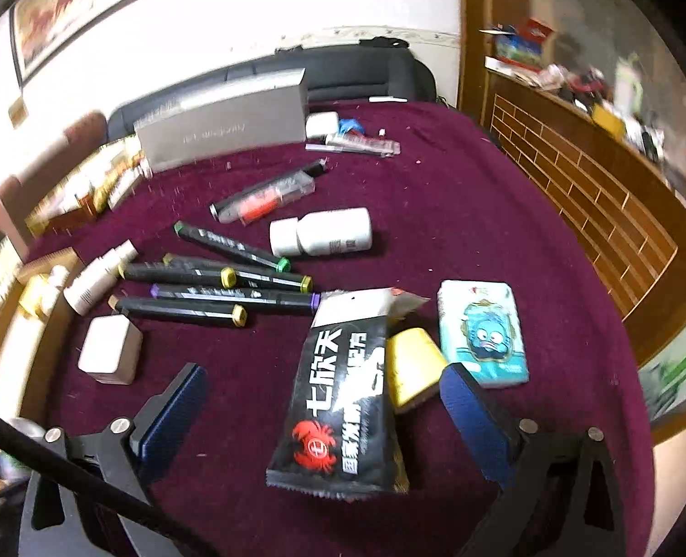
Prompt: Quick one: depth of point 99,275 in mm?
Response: 205 millimetres.

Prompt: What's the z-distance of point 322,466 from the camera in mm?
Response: Roughly 110 millimetres from the viewpoint.

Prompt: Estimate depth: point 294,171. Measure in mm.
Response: That's 305 millimetres.

